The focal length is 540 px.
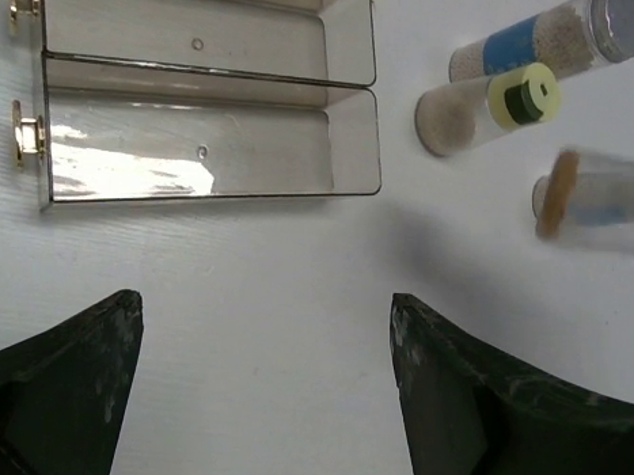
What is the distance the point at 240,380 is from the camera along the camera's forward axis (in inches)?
15.39

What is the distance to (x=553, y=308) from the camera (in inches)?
23.38

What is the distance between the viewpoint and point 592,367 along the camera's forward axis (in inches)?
24.74

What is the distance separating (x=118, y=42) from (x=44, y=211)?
12.5cm

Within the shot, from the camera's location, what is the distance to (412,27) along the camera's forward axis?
498 mm

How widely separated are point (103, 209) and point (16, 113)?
0.273ft

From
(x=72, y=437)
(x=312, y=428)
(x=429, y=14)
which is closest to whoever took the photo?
(x=72, y=437)

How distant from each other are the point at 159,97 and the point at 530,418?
0.351 metres

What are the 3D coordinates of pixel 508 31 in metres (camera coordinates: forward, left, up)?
(0.471, -0.165, 0.178)

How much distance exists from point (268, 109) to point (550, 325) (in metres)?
0.391

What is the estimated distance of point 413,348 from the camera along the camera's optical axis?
12.3 cm

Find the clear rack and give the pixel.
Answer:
(198, 145)

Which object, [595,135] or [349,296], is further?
[595,135]

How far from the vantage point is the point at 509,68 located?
1.532ft

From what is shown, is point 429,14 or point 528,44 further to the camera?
point 429,14

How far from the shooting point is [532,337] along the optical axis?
0.573 meters

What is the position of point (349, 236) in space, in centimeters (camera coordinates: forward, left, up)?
(45.0, -2.7, 0.0)

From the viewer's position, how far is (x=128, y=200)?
0.345m

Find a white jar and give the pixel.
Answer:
(546, 37)
